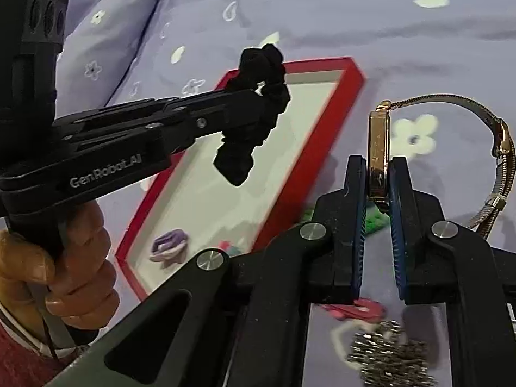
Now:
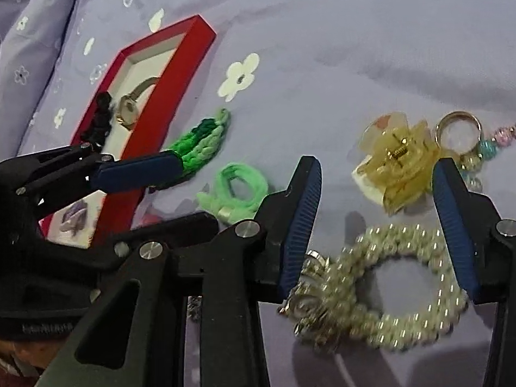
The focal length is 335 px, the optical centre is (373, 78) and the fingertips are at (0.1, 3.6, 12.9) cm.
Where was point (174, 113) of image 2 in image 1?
[325, 160]
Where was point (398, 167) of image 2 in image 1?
out of view
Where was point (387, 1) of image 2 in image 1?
out of view
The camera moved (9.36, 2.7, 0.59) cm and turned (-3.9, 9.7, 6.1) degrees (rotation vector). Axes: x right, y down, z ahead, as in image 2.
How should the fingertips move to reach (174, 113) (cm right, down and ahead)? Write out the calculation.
Same point in image 1: (325, 160)
Lens distortion: too large to triangulate
Depth by eye ≈ 25.2 cm
Right of the camera ≈ -17.2 cm
Down from the camera ≈ 3.0 cm
From the fingertips = (right, down, depth) − fingertips = (-17.2, 3.0, 25.2) − (0.1, 3.6, 12.9) = (-17.3, -0.6, 12.3) cm
Would the fingertips close on that exact spot? no
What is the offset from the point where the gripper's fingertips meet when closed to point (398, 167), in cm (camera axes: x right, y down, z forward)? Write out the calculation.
Same point in image 1: out of view, so can't triangulate
Depth by eye ≈ 13.9 cm
Right of the camera = (x − centre x) × depth ÷ focal length = (398 − 373) × 13.9 ÷ 335 = 1.0 cm
Down from the camera = (y − centre y) × depth ÷ focal length = (167 − 78) × 13.9 ÷ 335 = 3.7 cm
From the fingertips = (right, down, depth) − fingertips = (1.0, 3.7, 13.9) − (0.1, 3.6, 12.9) = (0.9, 0.1, 1.0) cm
Would the fingertips close on that exact spot? maybe
